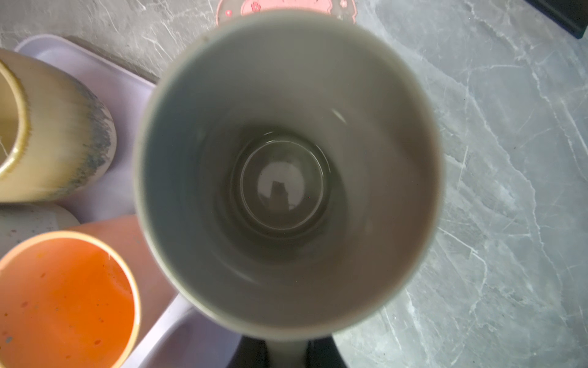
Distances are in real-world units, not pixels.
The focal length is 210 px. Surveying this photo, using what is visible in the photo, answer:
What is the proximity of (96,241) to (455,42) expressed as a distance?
38.8cm

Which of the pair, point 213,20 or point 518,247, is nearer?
point 213,20

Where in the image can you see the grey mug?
(287, 159)

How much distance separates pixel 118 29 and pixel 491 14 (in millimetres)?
432

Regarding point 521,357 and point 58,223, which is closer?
point 58,223

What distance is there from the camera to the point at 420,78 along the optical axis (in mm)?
243

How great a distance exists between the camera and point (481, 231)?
24.8 cm

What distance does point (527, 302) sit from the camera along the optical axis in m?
0.252

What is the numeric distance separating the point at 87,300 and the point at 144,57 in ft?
0.716

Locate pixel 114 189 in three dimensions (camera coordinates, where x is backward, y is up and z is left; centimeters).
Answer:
(-21.2, -0.9, 17.8)

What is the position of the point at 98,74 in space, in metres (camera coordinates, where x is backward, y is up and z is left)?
(-0.211, 0.100, 0.194)

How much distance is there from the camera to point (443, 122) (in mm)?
245

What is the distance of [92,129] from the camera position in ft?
0.531

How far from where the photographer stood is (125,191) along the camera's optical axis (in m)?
0.213

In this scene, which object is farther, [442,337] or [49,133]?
[442,337]

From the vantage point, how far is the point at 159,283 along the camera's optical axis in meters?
0.149

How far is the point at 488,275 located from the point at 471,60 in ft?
0.795

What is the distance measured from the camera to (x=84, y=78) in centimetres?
21.0
